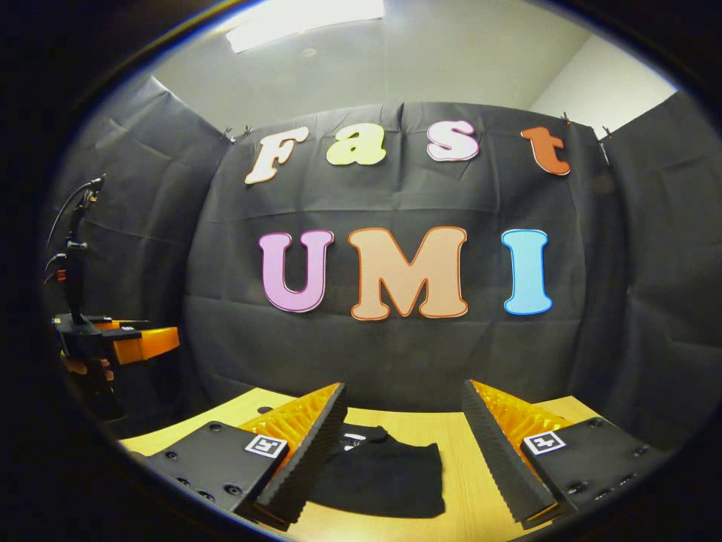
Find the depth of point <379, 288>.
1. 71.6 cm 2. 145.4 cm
1. 71.6 cm
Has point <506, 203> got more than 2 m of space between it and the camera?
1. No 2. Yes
1. No
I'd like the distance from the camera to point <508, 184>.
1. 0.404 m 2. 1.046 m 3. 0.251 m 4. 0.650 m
4. 0.650 m
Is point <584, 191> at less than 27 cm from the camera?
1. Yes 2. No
2. No
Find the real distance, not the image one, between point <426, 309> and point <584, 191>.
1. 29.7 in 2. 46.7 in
1. 29.7 in
